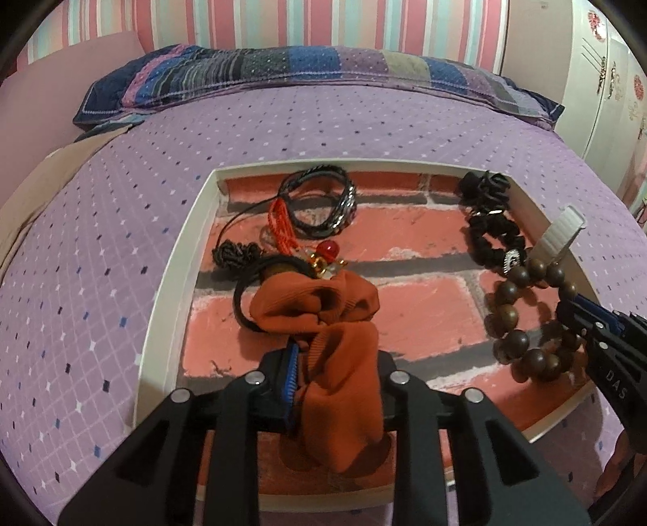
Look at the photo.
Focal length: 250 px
How much distance separates the camera from the white tray at 169,291, in cm? Number only.
12.9
How much distance separates the camera from the patchwork pillow at 307,68, in cm? Number only.
61.5
How much distance separates the camera from the spot at pixel 381,166, in cm? Number only.
21.9
